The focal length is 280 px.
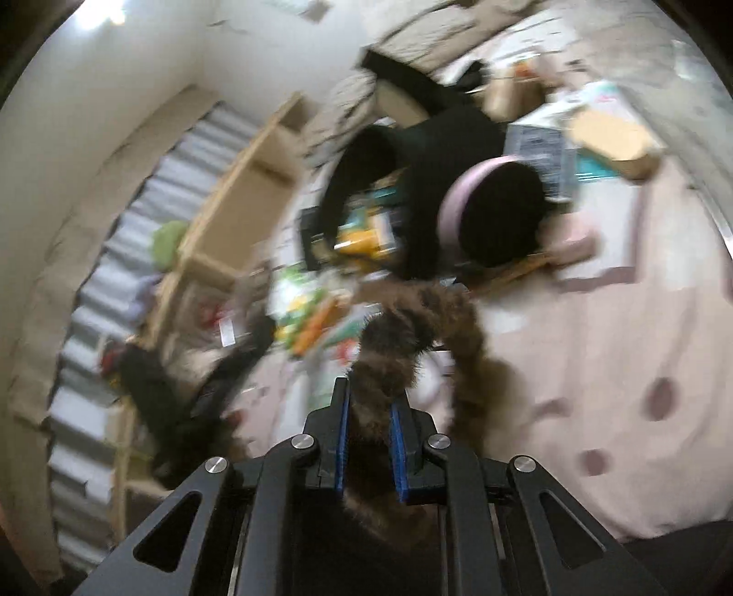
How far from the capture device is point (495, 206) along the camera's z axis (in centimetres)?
17.0

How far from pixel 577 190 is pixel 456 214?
12.7 cm

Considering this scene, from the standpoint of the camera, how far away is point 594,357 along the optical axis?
13.0cm

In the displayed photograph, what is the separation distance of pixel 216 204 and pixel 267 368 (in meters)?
0.581

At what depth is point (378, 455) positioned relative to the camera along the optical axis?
100 mm

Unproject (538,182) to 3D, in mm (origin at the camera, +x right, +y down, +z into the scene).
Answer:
(120, -95, 160)

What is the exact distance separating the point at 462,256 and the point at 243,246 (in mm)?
1049

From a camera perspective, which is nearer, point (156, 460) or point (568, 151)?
point (156, 460)

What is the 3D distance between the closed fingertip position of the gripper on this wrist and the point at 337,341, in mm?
132

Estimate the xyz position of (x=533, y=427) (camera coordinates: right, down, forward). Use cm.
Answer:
(10.3, 7.0, 14.7)

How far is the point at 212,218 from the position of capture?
0.760 metres

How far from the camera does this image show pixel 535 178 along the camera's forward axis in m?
0.157

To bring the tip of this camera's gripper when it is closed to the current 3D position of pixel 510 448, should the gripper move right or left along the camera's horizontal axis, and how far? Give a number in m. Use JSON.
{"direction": "right", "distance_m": 0.090}

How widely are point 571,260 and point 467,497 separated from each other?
0.599ft

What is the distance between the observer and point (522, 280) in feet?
0.654

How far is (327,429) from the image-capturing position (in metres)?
0.087

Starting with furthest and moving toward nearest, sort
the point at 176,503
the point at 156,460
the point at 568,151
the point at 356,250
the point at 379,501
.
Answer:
1. the point at 356,250
2. the point at 568,151
3. the point at 156,460
4. the point at 379,501
5. the point at 176,503

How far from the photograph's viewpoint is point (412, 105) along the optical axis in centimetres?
36.7

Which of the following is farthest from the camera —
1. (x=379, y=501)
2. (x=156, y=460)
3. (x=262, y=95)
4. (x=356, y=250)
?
(x=262, y=95)

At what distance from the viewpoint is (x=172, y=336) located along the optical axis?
27.22 inches

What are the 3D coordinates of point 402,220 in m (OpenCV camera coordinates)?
(0.024, -0.070, 0.198)

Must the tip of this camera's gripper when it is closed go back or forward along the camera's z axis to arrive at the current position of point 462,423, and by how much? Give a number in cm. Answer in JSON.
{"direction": "forward", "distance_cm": 5.1}

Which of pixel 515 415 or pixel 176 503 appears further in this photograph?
pixel 515 415

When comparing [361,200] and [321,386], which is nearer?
[321,386]

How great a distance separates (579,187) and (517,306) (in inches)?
4.82

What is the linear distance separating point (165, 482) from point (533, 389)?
0.274m

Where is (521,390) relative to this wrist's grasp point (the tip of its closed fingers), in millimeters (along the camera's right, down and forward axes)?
(100, 14, 36)
